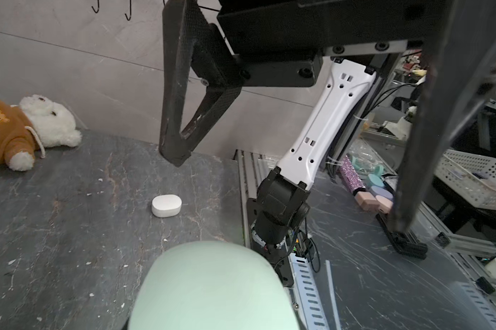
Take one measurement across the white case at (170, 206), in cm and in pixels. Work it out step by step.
Real size ≈ 5.9 cm
Edges: (151, 206), (181, 206)
Apparent size = 181 - 151 = 30 px
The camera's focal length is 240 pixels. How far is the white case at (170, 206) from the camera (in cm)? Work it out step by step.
Depth = focal length × real size / apparent size = 240 × 5.9 / 30 = 47.2 cm
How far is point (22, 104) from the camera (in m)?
0.515
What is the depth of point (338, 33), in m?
0.118
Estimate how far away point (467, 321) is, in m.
0.445
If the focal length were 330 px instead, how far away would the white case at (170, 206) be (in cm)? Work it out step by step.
Depth = focal length × real size / apparent size = 330 × 5.9 / 30 = 64.9 cm
